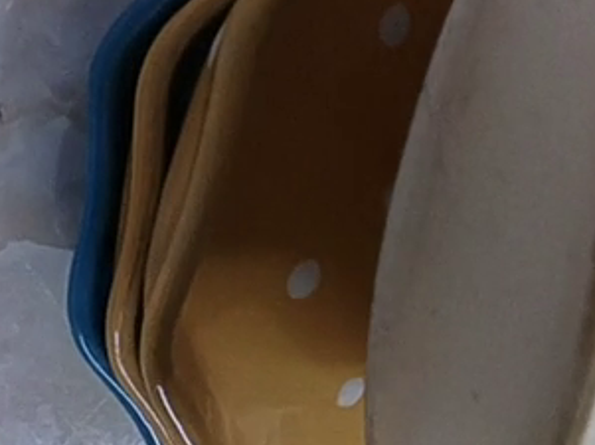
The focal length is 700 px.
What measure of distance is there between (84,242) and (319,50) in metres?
0.060

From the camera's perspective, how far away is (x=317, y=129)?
0.108m

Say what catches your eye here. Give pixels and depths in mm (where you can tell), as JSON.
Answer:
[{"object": "orange plates", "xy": [289, 311], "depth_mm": 126}, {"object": "cream plate", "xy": [556, 232]}]

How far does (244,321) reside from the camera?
120mm

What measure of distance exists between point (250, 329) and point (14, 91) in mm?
68

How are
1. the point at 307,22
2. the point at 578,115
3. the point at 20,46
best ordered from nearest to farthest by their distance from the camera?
the point at 578,115 < the point at 307,22 < the point at 20,46

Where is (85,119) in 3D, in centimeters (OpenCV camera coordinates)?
(-4.5, -2.1, 14.4)

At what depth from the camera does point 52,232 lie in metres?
0.149

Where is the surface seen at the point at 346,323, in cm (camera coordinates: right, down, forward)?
(1.0, 2.0, 13.8)

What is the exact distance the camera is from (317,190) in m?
0.114

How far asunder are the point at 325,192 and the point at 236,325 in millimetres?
27

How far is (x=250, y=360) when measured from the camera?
125 millimetres

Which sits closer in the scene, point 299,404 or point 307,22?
point 307,22

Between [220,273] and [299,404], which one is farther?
[299,404]

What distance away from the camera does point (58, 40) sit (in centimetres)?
13.6

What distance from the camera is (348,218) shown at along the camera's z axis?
4.79 inches

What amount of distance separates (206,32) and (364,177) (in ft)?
0.118

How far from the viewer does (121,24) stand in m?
0.120
